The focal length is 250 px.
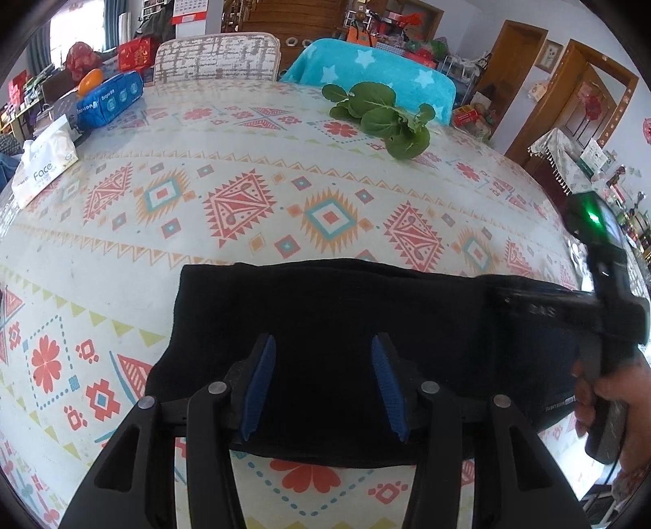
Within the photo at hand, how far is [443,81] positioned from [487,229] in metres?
0.508

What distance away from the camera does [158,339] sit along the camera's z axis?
0.150 meters

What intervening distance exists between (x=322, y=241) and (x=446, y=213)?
17.9cm

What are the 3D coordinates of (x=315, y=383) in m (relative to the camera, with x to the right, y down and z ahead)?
(-0.005, 0.061, 0.131)

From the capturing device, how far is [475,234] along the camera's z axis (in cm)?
28.4

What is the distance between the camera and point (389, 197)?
279mm

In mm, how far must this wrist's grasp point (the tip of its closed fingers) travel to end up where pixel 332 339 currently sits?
14

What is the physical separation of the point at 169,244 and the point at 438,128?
594 mm

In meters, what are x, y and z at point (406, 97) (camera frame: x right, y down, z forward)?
(0.223, -0.476, 0.526)

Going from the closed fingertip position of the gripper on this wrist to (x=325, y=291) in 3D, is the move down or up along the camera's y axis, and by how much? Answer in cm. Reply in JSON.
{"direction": "up", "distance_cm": 2.4}

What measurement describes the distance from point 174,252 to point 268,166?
0.148 m

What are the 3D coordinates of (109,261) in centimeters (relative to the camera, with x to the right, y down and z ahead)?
(-20.0, -1.2, 16.8)

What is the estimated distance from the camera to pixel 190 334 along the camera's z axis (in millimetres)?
135

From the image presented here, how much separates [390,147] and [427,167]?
0.066 meters

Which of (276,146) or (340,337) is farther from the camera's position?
(276,146)

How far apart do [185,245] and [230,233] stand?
0.042 meters

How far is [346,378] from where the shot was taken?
13.3cm

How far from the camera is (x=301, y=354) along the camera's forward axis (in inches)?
5.38

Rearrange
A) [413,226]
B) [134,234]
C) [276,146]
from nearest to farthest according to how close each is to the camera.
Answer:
[134,234]
[413,226]
[276,146]

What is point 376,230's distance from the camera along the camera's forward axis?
0.805 ft

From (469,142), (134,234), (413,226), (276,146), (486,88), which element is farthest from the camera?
(486,88)

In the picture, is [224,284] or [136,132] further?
[136,132]

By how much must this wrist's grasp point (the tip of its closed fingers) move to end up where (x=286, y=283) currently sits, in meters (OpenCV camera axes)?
(-0.024, -0.029, 0.027)

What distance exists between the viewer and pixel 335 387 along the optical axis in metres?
0.131

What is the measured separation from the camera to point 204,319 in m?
0.140

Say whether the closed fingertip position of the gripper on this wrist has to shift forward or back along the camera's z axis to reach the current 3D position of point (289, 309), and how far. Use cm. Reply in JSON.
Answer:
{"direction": "forward", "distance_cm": 1.9}
